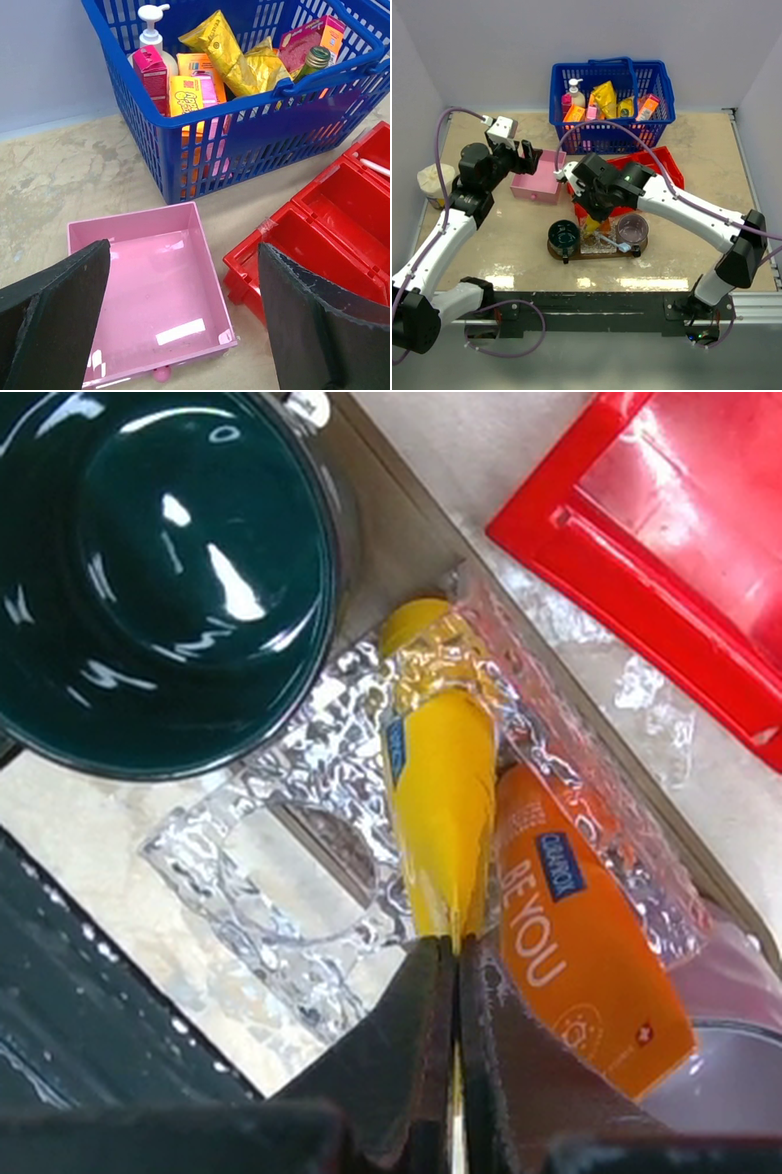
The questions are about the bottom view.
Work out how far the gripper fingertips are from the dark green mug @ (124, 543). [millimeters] approx. 171 millimeters
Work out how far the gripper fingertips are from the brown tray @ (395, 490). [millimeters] approx. 160 millimeters
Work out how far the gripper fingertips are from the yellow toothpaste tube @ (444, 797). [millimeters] approx. 28 millimeters
